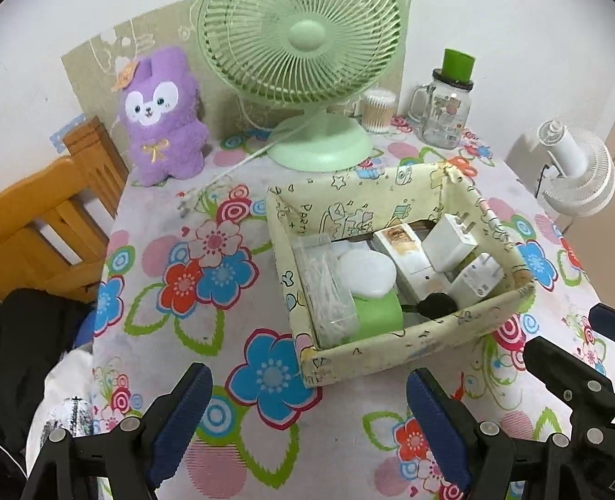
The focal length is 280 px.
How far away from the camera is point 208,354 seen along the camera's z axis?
0.810 feet

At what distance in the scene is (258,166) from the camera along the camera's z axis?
0.421 m

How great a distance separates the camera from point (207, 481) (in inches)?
6.75

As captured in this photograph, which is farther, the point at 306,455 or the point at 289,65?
the point at 289,65

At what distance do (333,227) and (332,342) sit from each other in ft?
0.398

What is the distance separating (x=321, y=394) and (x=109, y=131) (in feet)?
1.770

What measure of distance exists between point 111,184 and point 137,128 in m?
0.149

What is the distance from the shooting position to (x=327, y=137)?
16.58 inches

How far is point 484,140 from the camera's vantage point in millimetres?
629

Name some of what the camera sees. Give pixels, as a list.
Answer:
- clear box (328, 287)

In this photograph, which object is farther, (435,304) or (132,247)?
(132,247)

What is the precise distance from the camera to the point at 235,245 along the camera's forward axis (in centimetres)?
32.6

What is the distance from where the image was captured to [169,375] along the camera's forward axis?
0.233 meters

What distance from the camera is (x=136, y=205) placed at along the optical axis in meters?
0.390

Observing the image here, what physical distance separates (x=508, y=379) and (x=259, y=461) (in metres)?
0.256

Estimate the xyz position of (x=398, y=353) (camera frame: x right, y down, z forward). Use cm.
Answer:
(6.3, 6.9, 17.6)

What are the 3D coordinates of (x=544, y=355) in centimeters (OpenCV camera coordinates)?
(10.8, 4.2, 8.7)

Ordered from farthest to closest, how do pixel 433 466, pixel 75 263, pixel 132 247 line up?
pixel 75 263, pixel 132 247, pixel 433 466
